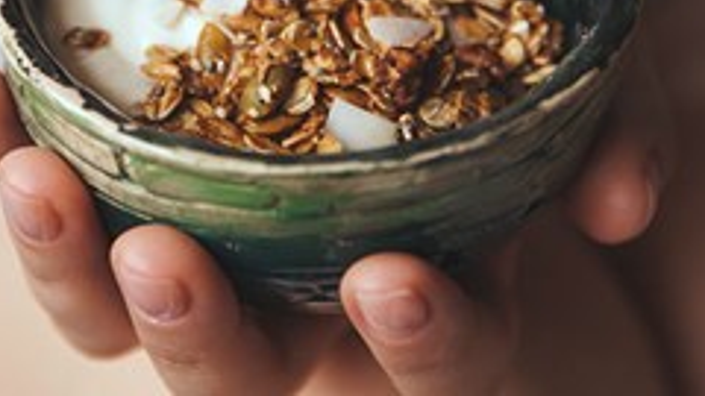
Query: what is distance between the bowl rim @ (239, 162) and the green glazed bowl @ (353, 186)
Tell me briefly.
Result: 0.021 m
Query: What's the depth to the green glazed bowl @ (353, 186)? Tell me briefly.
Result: Close to 0.446 m.
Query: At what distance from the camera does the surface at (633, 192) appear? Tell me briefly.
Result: 0.504 m from the camera.
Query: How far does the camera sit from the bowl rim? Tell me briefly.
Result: Depth: 0.446 m.
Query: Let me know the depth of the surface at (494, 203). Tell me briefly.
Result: Around 0.463 m.
